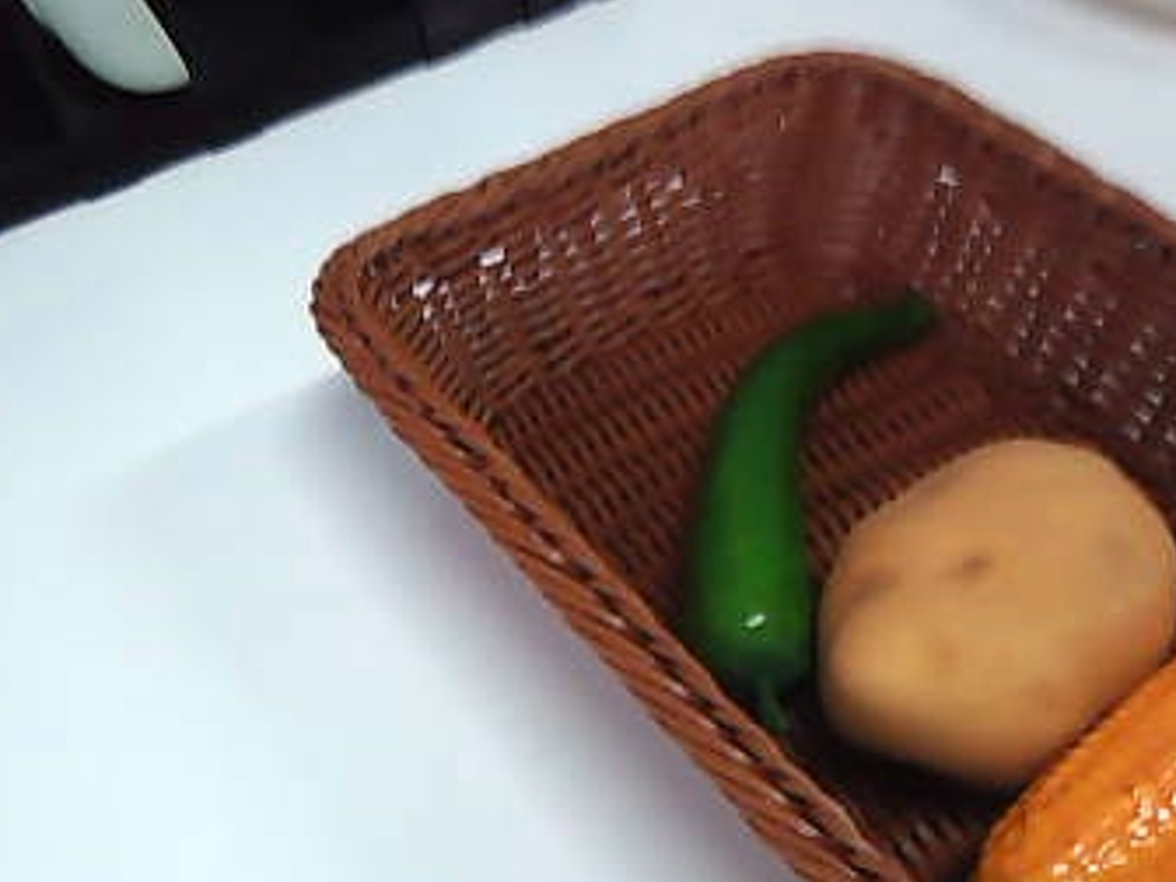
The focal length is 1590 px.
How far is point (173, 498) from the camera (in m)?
0.470
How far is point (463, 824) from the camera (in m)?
0.383
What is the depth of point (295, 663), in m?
0.422
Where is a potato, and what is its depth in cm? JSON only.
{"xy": [1002, 600], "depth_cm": 33.2}
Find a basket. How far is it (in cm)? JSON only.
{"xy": [551, 327], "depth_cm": 45.9}
